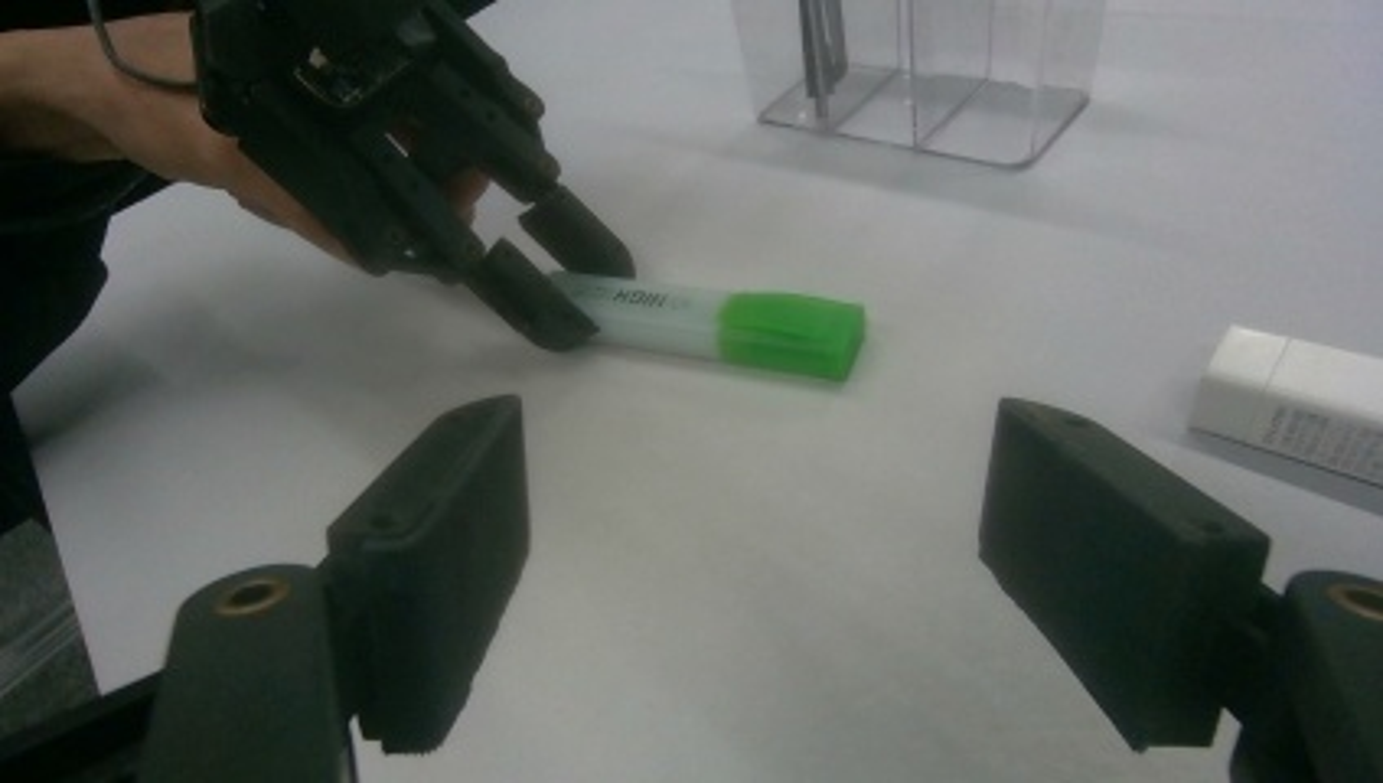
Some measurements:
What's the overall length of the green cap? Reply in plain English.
Maybe 4.2 centimeters.

